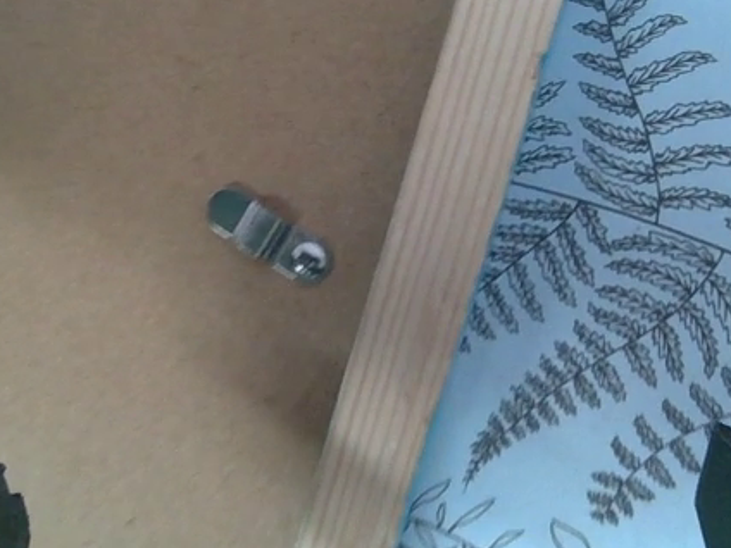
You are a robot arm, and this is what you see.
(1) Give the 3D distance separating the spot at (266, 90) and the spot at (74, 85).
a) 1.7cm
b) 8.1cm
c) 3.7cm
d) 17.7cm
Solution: c) 3.7cm
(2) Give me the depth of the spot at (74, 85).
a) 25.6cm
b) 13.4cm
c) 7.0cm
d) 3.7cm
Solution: b) 13.4cm
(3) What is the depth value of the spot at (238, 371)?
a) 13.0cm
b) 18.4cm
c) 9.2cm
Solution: a) 13.0cm
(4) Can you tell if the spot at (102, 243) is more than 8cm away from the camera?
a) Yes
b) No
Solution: a) Yes
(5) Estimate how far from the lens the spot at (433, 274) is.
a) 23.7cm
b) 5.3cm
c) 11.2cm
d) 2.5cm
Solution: c) 11.2cm
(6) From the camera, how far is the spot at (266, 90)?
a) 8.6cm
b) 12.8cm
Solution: b) 12.8cm
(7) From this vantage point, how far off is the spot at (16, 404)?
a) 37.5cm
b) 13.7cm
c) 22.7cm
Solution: b) 13.7cm
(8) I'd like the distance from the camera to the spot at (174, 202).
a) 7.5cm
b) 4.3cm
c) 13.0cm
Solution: c) 13.0cm
